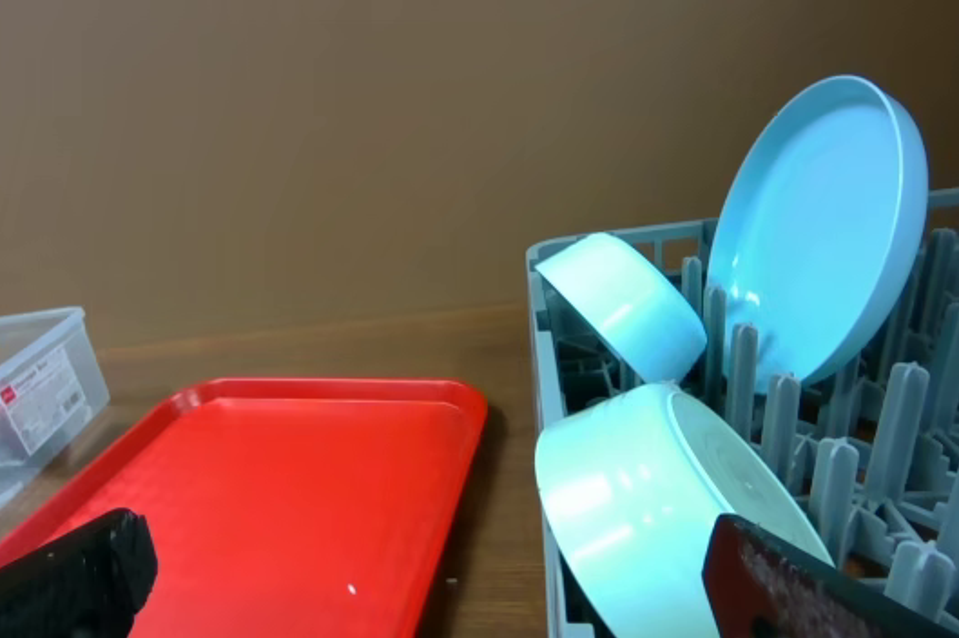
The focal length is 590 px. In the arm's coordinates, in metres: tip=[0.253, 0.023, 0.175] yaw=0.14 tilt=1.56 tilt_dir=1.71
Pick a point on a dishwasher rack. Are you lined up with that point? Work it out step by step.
Dishwasher rack: pixel (956, 327)
Going straight down, the gripper lands: below the picture
Error right in the picture ≈ 0.259 m
Error up in the picture ≈ 0.201 m
Picture right, in the arm's axes = (cos(yaw), sin(yaw)) = (cos(0.14), sin(0.14)) = (0.990, 0.140)
Picture up, in the arm's axes = (-sin(yaw), cos(yaw)) = (-0.140, 0.990)
Move = error right × picture right + error up × picture up = 0.259 × (0.990, 0.140) + 0.201 × (-0.140, 0.990) = (0.228, 0.235) m
Goal = tip + move = (0.253, 0.023) + (0.228, 0.235) = (0.481, 0.258) m
Distance to move = √(0.228² + 0.235²) = 0.327 m
Lined up (within 0.02 m)? 0.327 ≥ 0.02, so no
